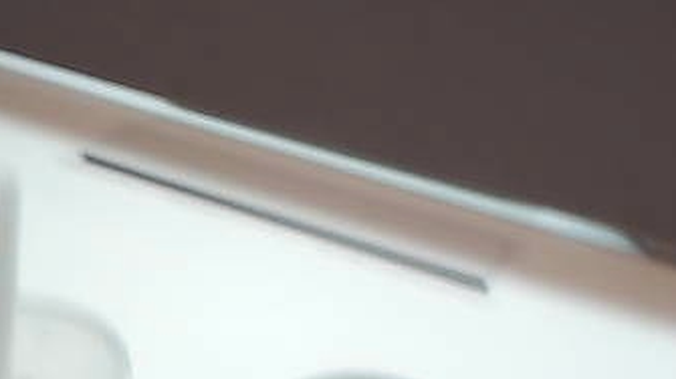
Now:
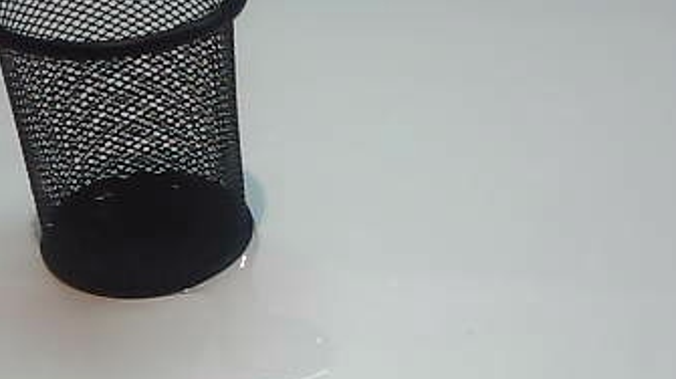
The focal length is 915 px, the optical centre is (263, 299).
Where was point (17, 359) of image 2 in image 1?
out of view
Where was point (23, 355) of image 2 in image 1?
out of view
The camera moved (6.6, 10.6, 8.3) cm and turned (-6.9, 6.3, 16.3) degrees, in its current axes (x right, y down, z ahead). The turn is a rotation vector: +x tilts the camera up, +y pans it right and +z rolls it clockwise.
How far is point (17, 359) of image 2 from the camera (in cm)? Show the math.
Same point in image 1: out of view, so can't triangulate
Estimated depth ≈ 31.2 cm
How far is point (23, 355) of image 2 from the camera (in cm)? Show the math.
Same point in image 1: out of view, so can't triangulate
Estimated depth ≈ 31.3 cm
